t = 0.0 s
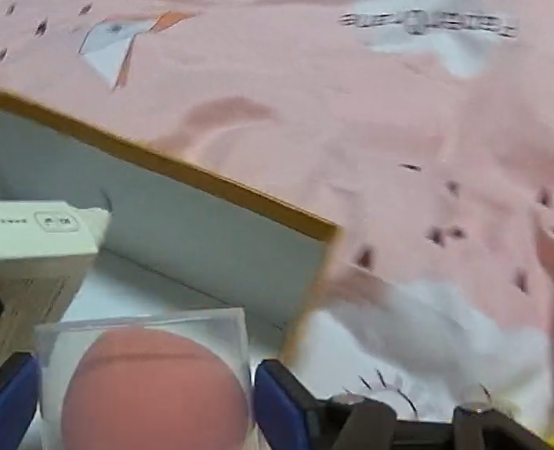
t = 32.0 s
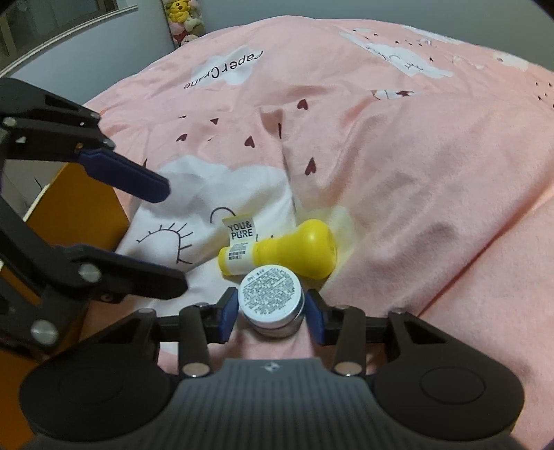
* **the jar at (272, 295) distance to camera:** 13 cm
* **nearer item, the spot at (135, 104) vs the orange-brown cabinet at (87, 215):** the orange-brown cabinet at (87, 215)
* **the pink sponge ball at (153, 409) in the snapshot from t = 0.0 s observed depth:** 12 cm
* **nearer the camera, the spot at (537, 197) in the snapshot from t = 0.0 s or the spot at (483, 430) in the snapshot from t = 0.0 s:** the spot at (483, 430) in the snapshot from t = 0.0 s
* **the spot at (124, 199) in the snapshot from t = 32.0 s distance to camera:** 23 cm
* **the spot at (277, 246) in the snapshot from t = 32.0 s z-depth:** 17 cm
